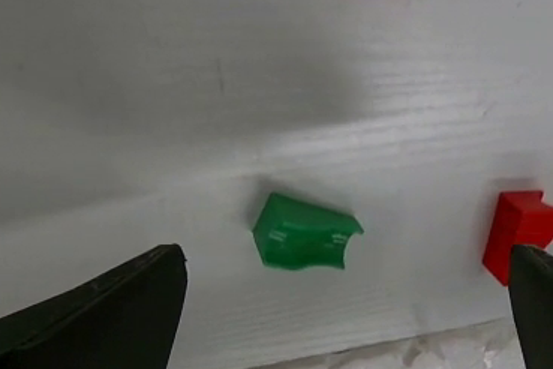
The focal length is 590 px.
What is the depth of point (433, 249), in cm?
21.7
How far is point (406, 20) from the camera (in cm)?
17.2
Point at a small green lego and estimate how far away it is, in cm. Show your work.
Pixel: (298, 236)
Edges: (254, 224), (343, 251)
Span in the image = sqrt((343 - 254)^2 + (251 - 224)^2) = 93 px
True span ≈ 3.0 cm
Distance = focal length * true span / span in the image = 590 * 3.0 / 93 = 19.0 cm
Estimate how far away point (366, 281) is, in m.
0.212
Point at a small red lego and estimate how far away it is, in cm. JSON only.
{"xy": [526, 221], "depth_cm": 20.7}
